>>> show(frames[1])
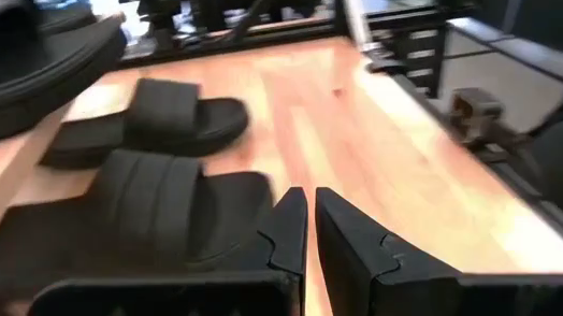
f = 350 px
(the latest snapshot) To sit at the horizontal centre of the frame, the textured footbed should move right.
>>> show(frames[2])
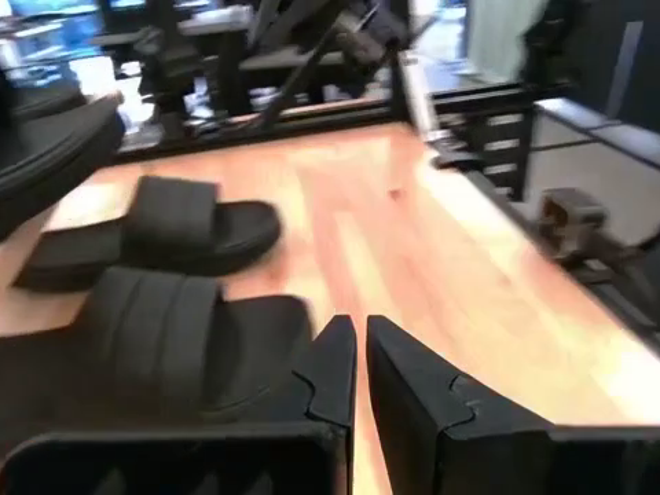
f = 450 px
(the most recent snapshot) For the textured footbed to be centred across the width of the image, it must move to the right.
